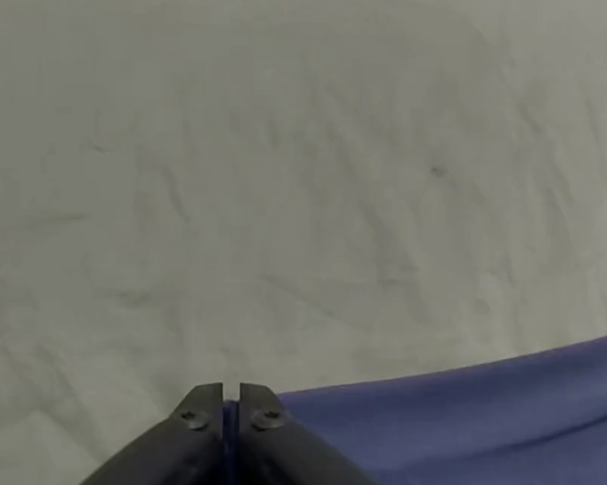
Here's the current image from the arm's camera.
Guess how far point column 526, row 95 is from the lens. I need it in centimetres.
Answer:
30.2
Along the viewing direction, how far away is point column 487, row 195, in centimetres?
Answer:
23.4
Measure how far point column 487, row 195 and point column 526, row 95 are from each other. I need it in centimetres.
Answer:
13.3
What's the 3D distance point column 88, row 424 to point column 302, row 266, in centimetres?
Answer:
10.8
